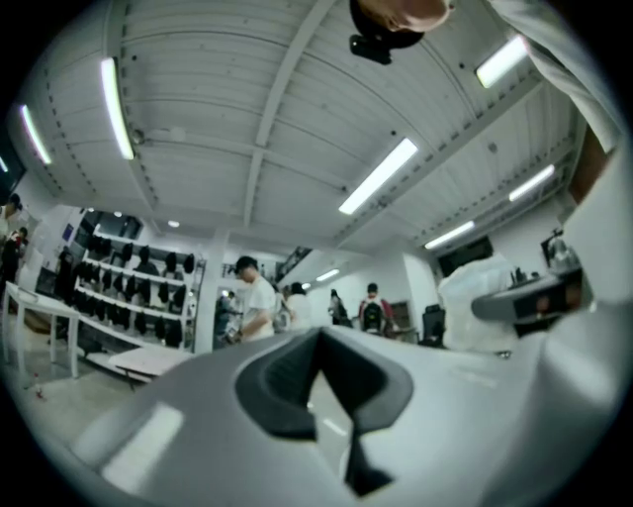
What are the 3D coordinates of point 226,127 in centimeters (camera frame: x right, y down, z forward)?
(-101.4, -139.7, 120.4)

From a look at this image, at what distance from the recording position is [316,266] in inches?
198.13

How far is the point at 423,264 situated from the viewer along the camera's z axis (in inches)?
140.11

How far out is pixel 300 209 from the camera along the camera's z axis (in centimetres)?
260.3

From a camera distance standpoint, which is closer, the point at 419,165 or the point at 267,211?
the point at 419,165

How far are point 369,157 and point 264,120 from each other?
1332 mm

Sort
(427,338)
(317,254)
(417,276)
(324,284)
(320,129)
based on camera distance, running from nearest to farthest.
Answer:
1. (320,129)
2. (427,338)
3. (417,276)
4. (317,254)
5. (324,284)

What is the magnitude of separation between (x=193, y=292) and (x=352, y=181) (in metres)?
3.029

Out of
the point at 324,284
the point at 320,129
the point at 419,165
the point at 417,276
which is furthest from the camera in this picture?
the point at 324,284

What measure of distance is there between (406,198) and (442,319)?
243.6 centimetres

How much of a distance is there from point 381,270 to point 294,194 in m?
2.811

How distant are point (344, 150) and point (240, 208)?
1963mm

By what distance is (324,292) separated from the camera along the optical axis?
5.599 metres

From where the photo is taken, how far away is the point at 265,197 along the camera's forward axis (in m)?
2.272

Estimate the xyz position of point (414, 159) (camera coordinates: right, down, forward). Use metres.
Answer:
(1.355, -1.290, 1.652)

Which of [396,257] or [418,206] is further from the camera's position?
[396,257]

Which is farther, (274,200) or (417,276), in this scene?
(417,276)

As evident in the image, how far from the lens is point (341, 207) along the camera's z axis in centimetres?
198.2

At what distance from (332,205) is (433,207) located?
2.093 meters

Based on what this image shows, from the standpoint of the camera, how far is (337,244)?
3.419 m

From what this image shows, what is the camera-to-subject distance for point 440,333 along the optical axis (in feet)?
7.204

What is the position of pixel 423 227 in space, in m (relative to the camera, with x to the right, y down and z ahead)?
(2.589, -0.619, 3.145)

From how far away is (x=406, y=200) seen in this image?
2.373 metres
